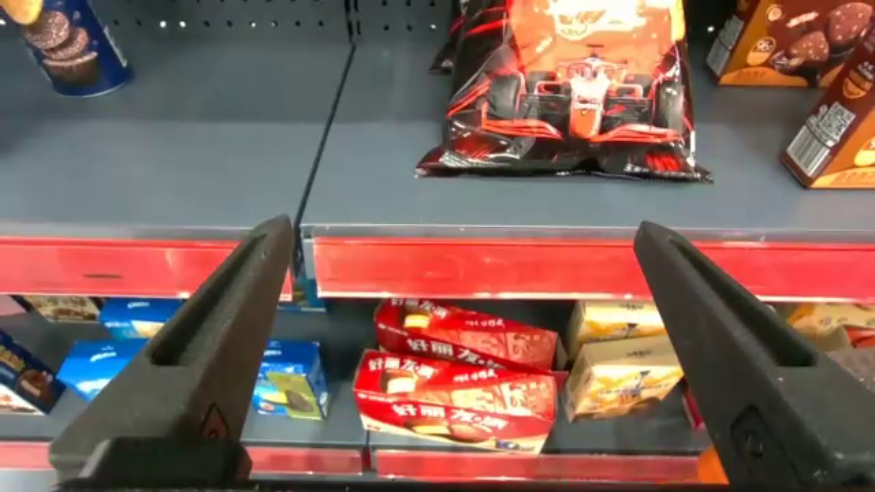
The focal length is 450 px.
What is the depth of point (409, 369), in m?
0.526
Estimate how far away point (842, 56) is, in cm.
39.9
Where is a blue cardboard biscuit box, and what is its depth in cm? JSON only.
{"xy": [32, 388], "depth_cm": 58.0}
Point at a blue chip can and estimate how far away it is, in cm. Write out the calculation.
Pixel: (69, 40)
Edges: (42, 68), (106, 29)
Span in the image = √((106 - 42)² + (68 - 29)²) = 75 px
Real span ≈ 6.2 cm
Distance = focal length × real span / span in the image = 450 × 6.2 / 75 = 37.2 cm
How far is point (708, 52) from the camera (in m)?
0.448
